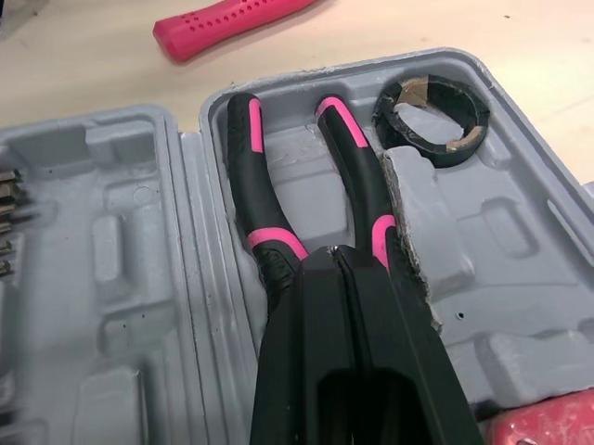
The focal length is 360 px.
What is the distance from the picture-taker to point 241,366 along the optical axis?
10.1cm

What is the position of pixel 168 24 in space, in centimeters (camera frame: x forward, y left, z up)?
(18.1, 6.6, 10.0)

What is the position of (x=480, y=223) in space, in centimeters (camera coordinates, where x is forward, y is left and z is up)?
(12.7, -6.3, 0.0)

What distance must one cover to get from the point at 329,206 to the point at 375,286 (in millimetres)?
67

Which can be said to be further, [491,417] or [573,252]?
[573,252]

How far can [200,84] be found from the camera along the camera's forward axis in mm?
178

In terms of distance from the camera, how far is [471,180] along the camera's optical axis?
5.37 inches

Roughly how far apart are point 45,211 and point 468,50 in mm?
213

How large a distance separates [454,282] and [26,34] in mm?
251

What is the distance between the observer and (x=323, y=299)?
6.7cm

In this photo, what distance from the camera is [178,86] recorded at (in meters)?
0.18

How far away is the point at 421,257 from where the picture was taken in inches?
4.63

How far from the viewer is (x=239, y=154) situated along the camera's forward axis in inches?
4.94

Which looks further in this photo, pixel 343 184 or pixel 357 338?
pixel 343 184

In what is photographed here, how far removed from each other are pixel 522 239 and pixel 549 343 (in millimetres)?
37

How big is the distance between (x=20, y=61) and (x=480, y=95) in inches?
8.94

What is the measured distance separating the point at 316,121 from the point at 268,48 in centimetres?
6.6

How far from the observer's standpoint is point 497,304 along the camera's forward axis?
0.369ft

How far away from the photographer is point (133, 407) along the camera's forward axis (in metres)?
0.09

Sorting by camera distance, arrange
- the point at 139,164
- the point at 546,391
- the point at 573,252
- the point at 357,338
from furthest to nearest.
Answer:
the point at 139,164
the point at 573,252
the point at 546,391
the point at 357,338

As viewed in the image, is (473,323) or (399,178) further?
(399,178)

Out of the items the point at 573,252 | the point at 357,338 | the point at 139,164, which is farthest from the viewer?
the point at 139,164

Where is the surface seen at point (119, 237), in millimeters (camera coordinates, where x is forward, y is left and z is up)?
(124, 62, -5)
